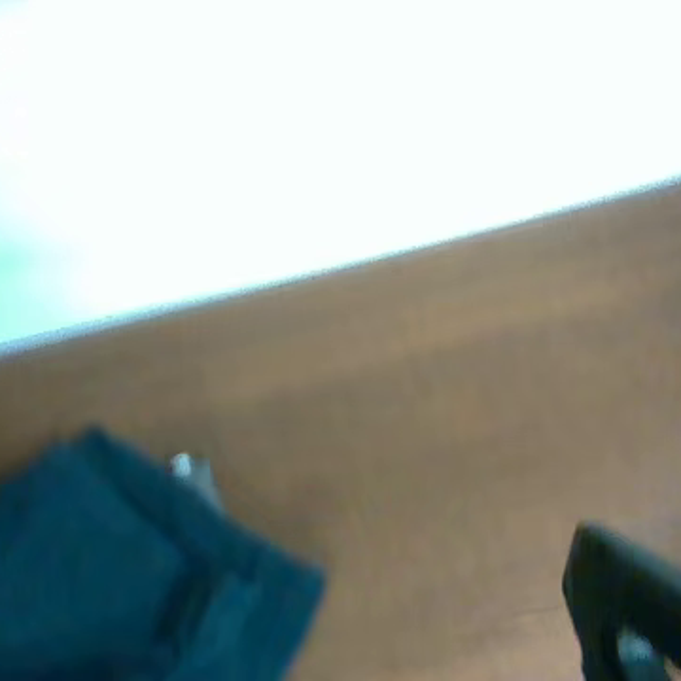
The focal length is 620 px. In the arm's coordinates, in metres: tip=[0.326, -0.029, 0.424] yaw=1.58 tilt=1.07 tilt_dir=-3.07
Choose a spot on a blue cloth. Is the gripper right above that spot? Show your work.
Blue cloth: pixel (133, 593)
Going straight down, the gripper lands: below the picture
Offset right in the picture ≈ -0.132 m
Offset up in the picture ≈ 0.073 m
Picture right, in the arm's axes = (cos(yaw), sin(yaw)) = (cos(1.58), sin(1.58)) = (-0.009, 1.000)
Picture up, in the arm's axes = (-sin(yaw), cos(yaw)) = (-1.000, -0.009)
Move = offset right × picture right + offset up × picture up = -0.132 × (-0.009, 1.000) + 0.073 × (-1.000, -0.009) = (-0.072, -0.133) m
Goal = tip + move = (0.326, -0.029) + (-0.072, -0.133) = (0.254, -0.162) m
Length of the move = √((-0.072)² + (-0.133)²) = 0.151 m
Lined up (within 0.02 m)? 0.151 ≥ 0.02, so no
